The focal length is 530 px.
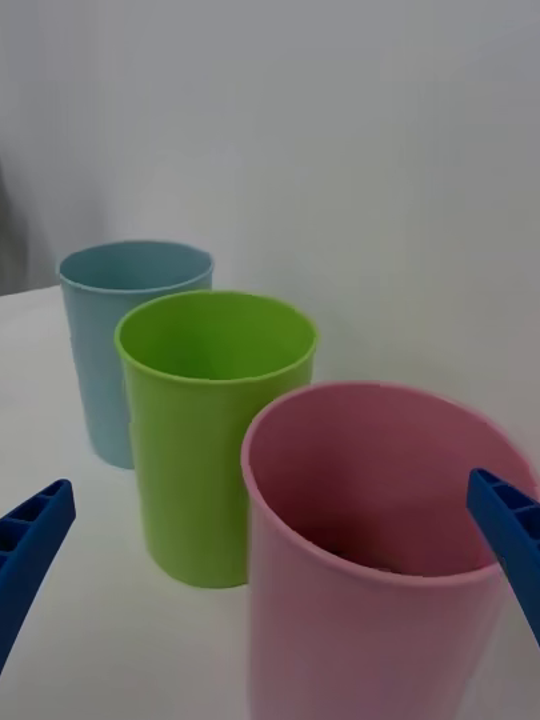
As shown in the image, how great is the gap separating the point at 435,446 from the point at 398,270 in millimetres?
207

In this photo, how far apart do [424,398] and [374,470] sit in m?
0.07

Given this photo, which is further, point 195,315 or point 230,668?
point 195,315

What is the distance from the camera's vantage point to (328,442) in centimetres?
38.2

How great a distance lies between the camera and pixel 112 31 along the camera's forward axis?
0.86 meters

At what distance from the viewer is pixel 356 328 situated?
580 mm

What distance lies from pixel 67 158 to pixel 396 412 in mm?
1142

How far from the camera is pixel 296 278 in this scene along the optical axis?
25.22 inches

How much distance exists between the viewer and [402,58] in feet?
1.45

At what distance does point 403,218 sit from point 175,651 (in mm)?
421

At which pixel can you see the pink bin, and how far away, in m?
(354, 659), 0.263 m

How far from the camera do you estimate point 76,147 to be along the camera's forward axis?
1146 millimetres

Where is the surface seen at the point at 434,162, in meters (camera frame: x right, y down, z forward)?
(0.142, -0.171, 0.446)

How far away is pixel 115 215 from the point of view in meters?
1.06

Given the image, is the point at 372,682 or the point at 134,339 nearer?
the point at 372,682

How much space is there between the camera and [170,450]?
399mm

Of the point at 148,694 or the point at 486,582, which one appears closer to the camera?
the point at 486,582

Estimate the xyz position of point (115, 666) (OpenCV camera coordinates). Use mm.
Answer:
(-119, 235, 407)
